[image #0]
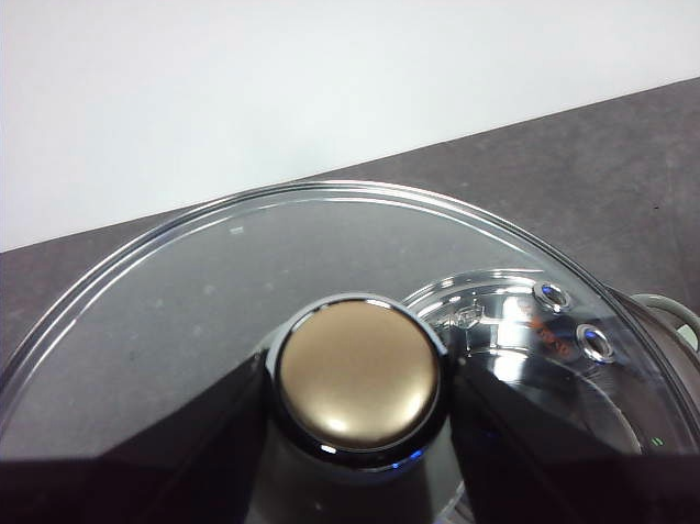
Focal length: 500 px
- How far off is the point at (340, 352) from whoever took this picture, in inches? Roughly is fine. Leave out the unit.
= 4
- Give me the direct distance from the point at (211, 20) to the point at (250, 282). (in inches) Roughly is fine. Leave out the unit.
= 22
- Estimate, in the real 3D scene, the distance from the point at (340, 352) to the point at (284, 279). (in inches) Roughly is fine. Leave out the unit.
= 3
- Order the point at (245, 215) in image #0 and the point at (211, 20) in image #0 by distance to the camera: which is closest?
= point at (245, 215) in image #0
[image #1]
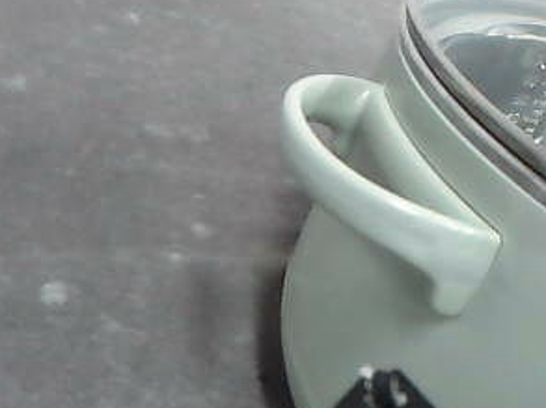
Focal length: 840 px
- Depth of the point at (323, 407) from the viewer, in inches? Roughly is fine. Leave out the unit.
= 9
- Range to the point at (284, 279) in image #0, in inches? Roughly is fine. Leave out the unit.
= 8
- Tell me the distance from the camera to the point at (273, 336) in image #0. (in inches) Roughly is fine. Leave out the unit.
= 6
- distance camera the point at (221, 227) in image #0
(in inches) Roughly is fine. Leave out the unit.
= 8
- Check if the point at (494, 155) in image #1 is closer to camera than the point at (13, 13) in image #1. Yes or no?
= Yes.
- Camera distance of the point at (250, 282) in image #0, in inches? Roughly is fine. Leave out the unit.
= 7
